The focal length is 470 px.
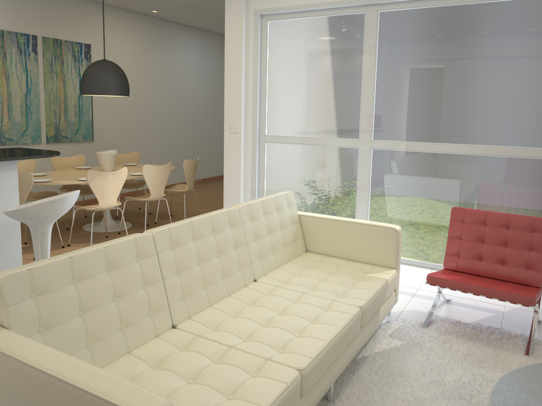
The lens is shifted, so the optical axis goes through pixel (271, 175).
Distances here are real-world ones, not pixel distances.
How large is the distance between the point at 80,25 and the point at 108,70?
191 cm

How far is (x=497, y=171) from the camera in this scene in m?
4.36

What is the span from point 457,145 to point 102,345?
12.1 ft

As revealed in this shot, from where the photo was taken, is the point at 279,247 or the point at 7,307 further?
the point at 279,247

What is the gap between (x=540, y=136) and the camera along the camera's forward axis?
4160 millimetres

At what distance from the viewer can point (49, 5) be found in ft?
21.8

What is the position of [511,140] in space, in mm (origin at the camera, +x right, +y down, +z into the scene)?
(2193, -320, 4280)

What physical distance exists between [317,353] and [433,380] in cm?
99

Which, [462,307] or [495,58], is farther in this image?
[495,58]

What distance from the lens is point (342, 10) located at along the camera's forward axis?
4.92 m

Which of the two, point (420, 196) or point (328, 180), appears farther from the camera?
point (328, 180)

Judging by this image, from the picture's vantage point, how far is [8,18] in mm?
6152

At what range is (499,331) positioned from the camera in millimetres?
3377

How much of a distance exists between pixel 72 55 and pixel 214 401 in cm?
647

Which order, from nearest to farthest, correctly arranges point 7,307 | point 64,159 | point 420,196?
point 7,307 → point 420,196 → point 64,159

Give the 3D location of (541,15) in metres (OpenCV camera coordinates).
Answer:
(2.34, -1.39, 4.06)

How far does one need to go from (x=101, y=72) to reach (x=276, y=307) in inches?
165

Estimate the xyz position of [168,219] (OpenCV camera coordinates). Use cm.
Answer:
(-146, 63, 667)

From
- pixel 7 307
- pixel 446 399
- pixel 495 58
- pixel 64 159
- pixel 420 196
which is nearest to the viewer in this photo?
pixel 7 307

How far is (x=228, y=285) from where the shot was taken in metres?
2.81

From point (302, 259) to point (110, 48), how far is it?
18.7 ft

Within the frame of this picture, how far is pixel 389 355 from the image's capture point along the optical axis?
3008mm

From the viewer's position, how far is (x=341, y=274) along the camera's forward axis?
3.26 metres
